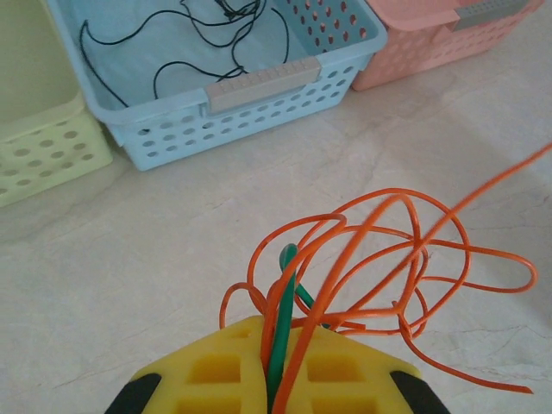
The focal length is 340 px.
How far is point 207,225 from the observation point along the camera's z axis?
0.260 meters

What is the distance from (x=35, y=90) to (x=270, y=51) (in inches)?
8.26

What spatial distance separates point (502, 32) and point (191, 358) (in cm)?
42.9

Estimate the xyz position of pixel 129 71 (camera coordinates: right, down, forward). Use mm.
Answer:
(-126, -122, 300)

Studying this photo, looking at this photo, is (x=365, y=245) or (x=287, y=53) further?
(x=287, y=53)

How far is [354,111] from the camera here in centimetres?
31.9

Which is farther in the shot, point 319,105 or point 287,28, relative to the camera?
point 287,28

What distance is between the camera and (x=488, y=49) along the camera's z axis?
0.372m

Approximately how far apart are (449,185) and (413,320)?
0.418 feet

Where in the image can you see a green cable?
(285, 312)

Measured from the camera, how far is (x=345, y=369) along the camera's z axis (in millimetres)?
69

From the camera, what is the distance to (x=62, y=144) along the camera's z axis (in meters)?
0.217

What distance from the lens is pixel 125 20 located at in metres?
0.322

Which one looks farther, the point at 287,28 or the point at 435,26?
the point at 287,28

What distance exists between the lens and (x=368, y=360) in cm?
6.7

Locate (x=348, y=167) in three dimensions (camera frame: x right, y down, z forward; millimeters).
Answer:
(67, -35, 295)

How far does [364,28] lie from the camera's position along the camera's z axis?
25.7 cm

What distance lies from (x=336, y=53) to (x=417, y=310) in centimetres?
19.6
